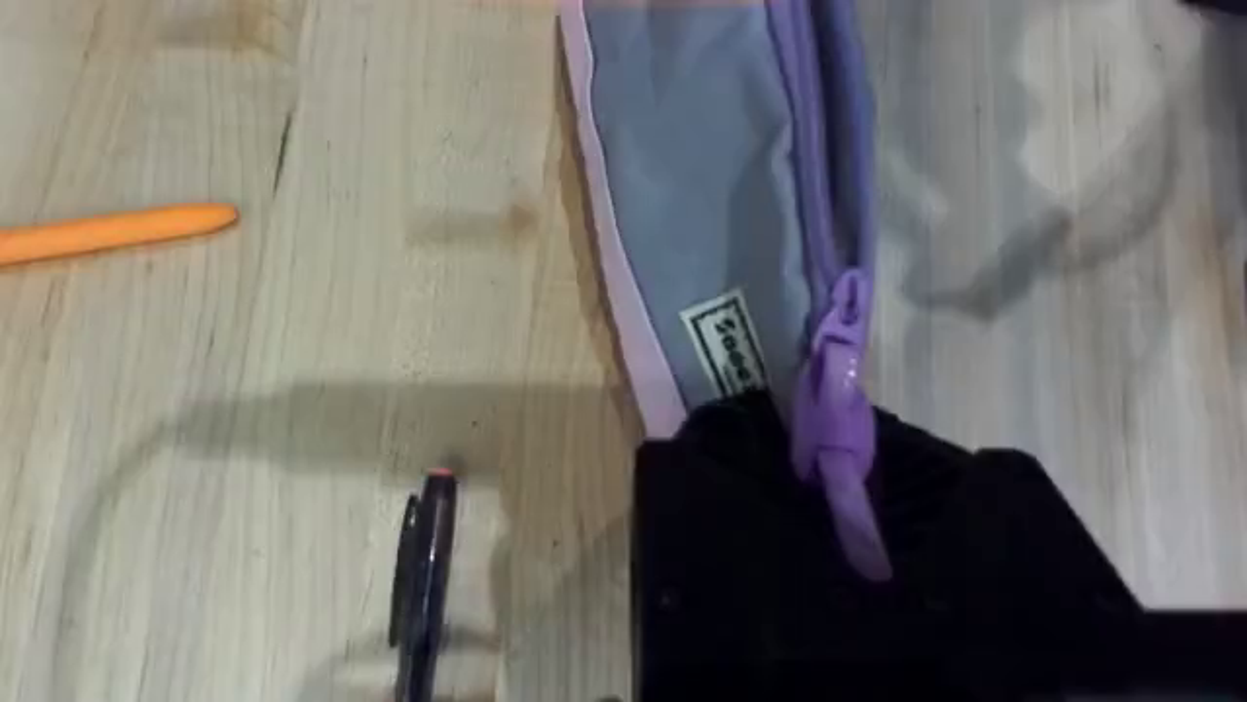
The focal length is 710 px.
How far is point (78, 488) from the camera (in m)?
0.217
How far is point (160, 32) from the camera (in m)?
0.244
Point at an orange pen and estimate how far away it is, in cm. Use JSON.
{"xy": [36, 242], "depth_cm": 21.9}
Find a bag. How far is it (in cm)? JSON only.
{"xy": [721, 94], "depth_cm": 18.7}
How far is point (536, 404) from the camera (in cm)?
24.8
